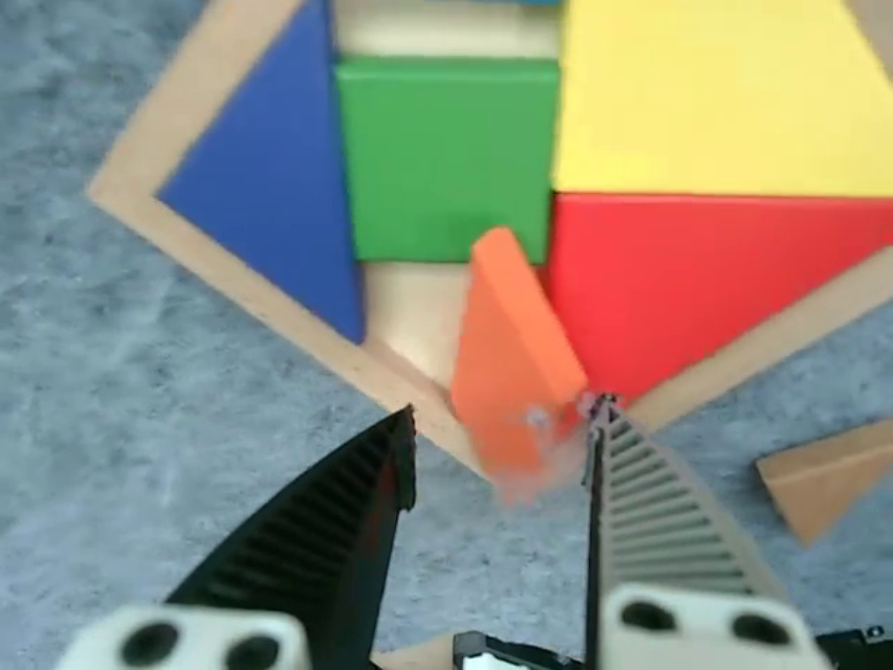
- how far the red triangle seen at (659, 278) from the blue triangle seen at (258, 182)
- 0.076 m
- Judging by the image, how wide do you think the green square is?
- 0.035 m
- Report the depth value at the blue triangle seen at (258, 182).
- 0.111 m
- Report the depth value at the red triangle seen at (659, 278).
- 0.120 m
